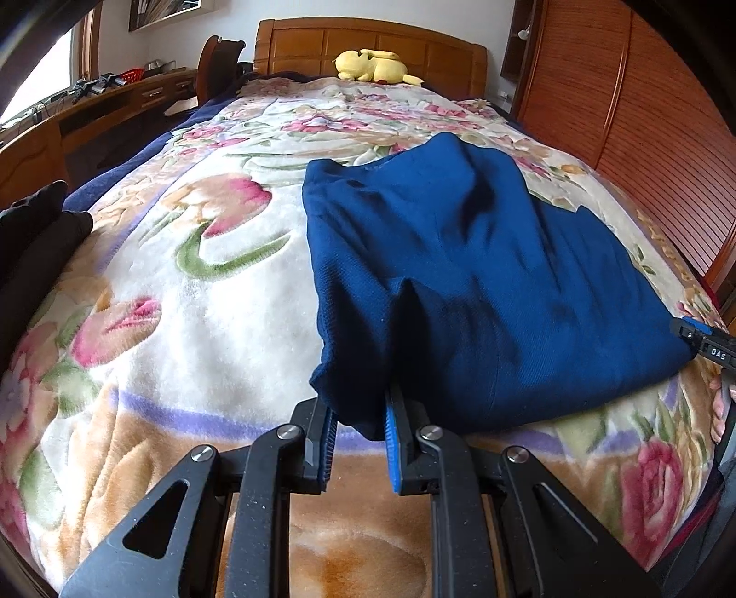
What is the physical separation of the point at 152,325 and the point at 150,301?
2.9 centimetres

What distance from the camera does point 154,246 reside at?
218 mm

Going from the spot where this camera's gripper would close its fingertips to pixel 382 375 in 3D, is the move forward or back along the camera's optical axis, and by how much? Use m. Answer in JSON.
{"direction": "back", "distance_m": 0.027}

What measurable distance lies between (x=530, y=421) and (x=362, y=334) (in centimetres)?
11.8

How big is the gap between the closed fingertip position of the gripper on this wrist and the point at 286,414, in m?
0.042

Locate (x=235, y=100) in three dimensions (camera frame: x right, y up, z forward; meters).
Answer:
(-0.486, 0.808, 0.795)

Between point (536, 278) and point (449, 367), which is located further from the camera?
point (536, 278)

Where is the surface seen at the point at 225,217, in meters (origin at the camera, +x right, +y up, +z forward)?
(-0.137, 0.092, 0.252)

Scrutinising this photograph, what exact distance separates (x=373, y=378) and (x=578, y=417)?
15.9 centimetres

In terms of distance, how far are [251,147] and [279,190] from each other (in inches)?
8.40

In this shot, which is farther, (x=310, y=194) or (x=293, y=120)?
(x=293, y=120)

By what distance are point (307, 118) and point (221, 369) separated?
66.4 cm

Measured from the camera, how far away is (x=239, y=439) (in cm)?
11.6

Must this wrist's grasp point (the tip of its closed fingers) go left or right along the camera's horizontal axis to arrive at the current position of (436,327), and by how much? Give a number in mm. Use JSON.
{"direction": "right", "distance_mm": 36}

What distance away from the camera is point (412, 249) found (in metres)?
0.210

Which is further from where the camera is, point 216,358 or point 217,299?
point 217,299

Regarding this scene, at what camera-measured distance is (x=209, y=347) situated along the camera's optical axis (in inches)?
6.12

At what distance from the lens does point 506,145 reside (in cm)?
67.6

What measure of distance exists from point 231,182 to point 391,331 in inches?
12.41

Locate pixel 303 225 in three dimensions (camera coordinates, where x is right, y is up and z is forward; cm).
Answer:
(-5.3, 7.7, 25.0)

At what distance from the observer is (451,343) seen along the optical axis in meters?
0.131

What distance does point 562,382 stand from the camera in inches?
5.19

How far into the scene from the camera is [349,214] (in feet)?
0.706

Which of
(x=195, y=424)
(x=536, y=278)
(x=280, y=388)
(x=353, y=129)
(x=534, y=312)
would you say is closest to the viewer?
(x=195, y=424)

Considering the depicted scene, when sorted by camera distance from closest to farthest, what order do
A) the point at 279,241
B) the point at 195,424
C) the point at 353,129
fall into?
the point at 195,424 < the point at 279,241 < the point at 353,129

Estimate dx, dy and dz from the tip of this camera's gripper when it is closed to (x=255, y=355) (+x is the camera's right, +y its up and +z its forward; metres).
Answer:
(-0.061, 0.007, 0.026)

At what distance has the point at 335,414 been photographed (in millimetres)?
93
